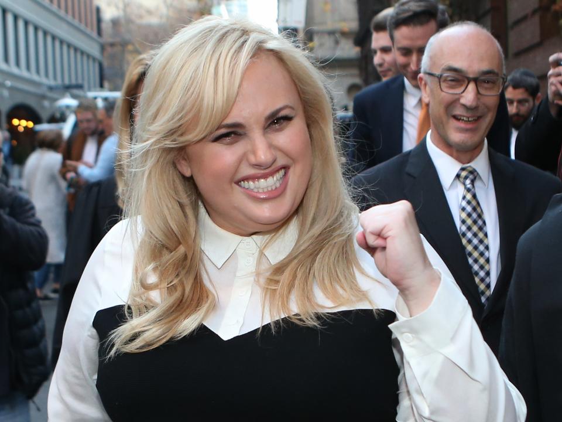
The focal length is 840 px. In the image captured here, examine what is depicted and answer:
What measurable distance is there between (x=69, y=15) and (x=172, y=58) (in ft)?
215

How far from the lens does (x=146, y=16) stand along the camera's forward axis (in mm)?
67585

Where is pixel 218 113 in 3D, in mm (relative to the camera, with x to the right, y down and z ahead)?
(-164, -256, 2208)

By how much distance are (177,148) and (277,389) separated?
2.51ft

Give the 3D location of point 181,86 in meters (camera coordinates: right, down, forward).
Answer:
(-0.27, -0.33, 2.24)

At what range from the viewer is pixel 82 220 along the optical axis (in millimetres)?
4271

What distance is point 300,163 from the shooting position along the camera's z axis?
7.57 ft

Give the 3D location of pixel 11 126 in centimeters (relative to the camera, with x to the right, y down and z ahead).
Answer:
(-1575, -494, 4863)

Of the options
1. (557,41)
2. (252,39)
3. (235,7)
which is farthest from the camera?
(557,41)

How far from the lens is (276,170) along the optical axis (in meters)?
2.29

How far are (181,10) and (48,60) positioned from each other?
13065mm

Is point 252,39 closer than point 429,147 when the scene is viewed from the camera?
Yes

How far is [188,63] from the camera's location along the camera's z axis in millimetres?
2243

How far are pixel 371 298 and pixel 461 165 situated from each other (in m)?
1.56

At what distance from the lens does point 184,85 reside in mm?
2235

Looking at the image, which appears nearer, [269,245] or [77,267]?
[269,245]

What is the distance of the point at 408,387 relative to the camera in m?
1.99

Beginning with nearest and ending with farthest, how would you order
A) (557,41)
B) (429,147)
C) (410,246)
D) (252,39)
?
(410,246)
(252,39)
(429,147)
(557,41)

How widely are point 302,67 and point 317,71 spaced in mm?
87

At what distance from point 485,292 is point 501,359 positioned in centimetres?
96

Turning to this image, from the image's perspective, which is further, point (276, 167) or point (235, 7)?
point (235, 7)

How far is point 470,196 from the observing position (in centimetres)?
351

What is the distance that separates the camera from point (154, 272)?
2350 millimetres
